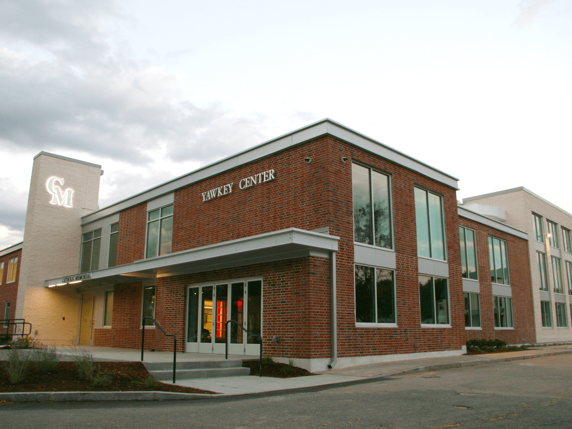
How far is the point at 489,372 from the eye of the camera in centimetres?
1200

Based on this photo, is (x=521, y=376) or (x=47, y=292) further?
(x=47, y=292)

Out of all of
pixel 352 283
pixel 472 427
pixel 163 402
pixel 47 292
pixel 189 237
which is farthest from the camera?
pixel 47 292

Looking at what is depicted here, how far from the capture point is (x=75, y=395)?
814cm

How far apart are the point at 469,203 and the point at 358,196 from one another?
1969 centimetres

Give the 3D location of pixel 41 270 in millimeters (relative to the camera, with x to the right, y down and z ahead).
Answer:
(-12282, 2793, 23621)

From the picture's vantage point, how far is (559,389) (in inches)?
344

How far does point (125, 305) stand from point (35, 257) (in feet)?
22.7

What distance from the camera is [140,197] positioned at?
21.2 m

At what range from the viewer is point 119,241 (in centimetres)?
2211

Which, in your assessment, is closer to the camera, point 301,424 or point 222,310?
point 301,424

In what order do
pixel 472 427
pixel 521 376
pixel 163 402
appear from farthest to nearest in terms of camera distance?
pixel 521 376 → pixel 163 402 → pixel 472 427

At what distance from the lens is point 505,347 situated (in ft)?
68.3

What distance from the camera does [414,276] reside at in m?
16.1

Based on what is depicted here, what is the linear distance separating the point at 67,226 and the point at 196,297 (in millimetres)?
12350

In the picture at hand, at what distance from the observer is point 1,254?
30744 millimetres

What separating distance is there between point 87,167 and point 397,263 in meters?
18.6

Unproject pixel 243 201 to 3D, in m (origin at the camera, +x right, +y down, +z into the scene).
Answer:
(-1.44, -0.43, 15.99)

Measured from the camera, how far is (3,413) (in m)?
6.84

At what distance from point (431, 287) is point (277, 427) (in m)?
12.4

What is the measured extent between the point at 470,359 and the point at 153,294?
38.7 feet

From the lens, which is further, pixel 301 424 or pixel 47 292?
pixel 47 292

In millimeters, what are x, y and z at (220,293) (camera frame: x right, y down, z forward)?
(-2127, 2560, 15379)
